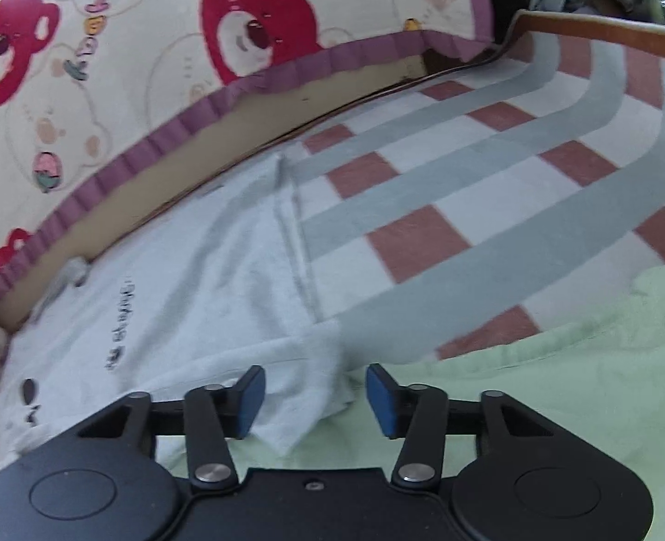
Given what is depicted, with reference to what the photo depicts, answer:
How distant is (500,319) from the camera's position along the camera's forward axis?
209 mm

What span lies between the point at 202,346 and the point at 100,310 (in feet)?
0.804

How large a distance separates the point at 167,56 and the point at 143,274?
325 millimetres

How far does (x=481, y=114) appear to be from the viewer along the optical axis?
376mm

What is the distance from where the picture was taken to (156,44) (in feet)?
1.218

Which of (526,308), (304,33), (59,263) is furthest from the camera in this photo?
(59,263)

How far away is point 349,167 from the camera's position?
1.271ft

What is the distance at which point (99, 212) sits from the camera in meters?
0.498

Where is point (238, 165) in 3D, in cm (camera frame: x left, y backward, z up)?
(14.9, -52.2, 17.0)

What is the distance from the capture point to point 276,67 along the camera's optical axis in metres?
0.435

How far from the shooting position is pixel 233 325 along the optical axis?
0.290 metres

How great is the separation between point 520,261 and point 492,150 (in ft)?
0.505

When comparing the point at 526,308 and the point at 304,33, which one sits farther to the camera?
the point at 304,33

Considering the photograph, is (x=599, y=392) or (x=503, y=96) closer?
(x=599, y=392)

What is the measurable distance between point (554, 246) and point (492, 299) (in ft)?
0.242

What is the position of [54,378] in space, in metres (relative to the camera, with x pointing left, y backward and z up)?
(0.398, -0.353, -0.149)

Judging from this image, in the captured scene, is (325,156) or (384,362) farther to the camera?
(325,156)

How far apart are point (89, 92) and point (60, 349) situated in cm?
40.1

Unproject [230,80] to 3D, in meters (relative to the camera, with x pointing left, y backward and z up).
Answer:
(0.141, -0.424, 0.277)

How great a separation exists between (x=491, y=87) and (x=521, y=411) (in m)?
0.500

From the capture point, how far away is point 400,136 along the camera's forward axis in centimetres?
39.8

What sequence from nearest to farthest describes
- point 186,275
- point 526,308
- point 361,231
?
point 526,308
point 361,231
point 186,275

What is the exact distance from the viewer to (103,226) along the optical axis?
20.31 inches
